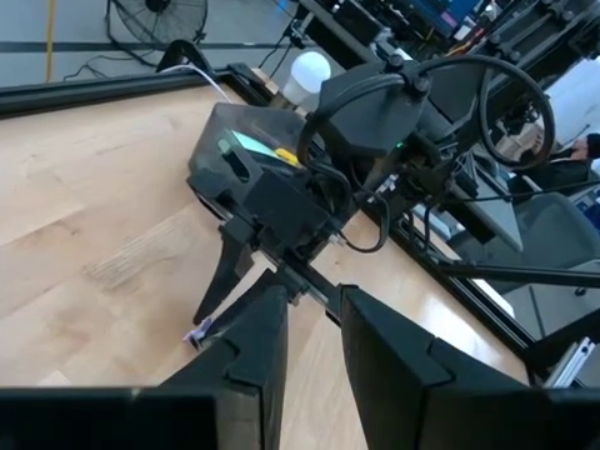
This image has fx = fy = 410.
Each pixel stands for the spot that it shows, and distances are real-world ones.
The spot at pixel (x=384, y=335) to the spot at pixel (x=418, y=414), how far?
Answer:
Around 1.6 cm
I want to know how far the spot at pixel (x=280, y=246) is from the camera.
Answer:
Around 29.8 cm
Find the distance between the spot at pixel (x=133, y=114) and the spot at pixel (x=280, y=246).
Answer:
Around 29.2 cm
What's the additional depth of the spot at pixel (x=276, y=140) compared with the spot at pixel (x=133, y=114)?
Answer:
Around 14.1 cm
From the camera's point of view, is the spot at pixel (x=80, y=359) or the spot at pixel (x=418, y=414) farther away?
Answer:
The spot at pixel (x=80, y=359)
What's the length of the vector from the spot at pixel (x=80, y=359) to the spot at pixel (x=308, y=211)?
Answer:
Around 18.0 cm
